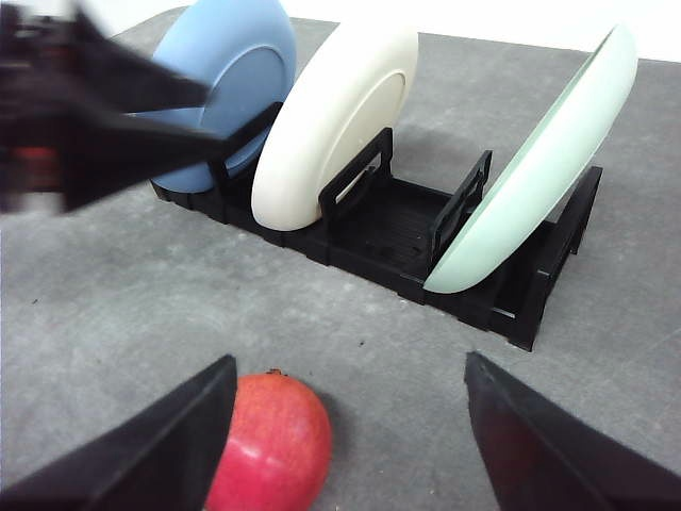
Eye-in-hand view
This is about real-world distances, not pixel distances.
1. Between the spot at pixel 607,203 and the spot at pixel 296,442, how far is it?
about 0.345 metres
2. If you measured straight from the spot at pixel 38,319 to the spot at pixel 66,66 with a ruler, what would you get?
about 0.246 metres
3. 0.39 metres — is the spot at pixel 296,442 closer than that to the camera? Reply YES or NO.
YES
4. How far away from the viewer does the spot at pixel 321,92 sit?
about 0.300 metres
